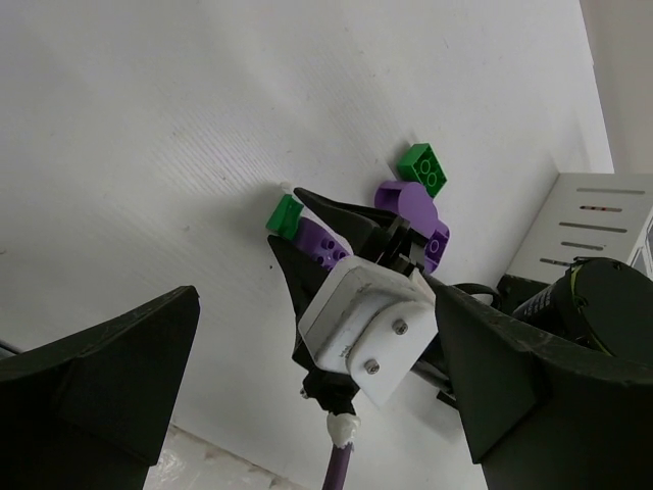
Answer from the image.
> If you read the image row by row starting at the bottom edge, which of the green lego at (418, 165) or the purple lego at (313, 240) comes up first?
the purple lego
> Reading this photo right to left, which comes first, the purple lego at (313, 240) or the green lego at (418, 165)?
the green lego
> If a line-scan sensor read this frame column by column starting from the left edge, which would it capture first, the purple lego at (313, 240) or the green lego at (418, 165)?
the purple lego
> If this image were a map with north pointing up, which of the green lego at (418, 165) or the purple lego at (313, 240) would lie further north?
the green lego
